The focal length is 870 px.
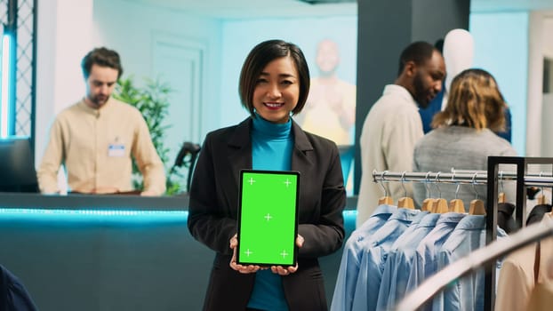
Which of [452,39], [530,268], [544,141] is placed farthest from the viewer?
[544,141]

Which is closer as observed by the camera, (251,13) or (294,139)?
(294,139)

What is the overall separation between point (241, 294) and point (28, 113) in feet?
19.4

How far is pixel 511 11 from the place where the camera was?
10.5 meters

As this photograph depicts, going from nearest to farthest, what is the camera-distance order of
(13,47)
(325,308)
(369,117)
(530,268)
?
(530,268) → (325,308) → (369,117) → (13,47)

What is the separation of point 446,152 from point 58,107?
5.28m

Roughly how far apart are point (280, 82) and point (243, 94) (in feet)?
0.34

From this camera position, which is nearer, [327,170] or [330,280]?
[327,170]

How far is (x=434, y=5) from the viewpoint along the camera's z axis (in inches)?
203

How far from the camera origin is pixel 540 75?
10148 millimetres

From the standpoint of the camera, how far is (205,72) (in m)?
11.9

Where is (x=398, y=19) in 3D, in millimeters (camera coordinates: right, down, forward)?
(690, -765, 4918)

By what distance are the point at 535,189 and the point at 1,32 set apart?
192 inches

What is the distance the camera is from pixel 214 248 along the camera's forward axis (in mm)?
2178

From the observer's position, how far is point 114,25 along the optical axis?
32.6 feet

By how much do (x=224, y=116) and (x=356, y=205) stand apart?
7.89m

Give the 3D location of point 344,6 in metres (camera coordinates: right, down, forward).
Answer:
(0.84, -1.83, 10.70)

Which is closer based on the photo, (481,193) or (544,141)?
(481,193)

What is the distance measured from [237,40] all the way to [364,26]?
735 centimetres

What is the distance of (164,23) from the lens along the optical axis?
430 inches

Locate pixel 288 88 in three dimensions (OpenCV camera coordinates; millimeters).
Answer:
(30, -169, 2191)

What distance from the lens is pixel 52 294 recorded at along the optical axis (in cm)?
404

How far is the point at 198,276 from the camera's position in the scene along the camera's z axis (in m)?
4.18
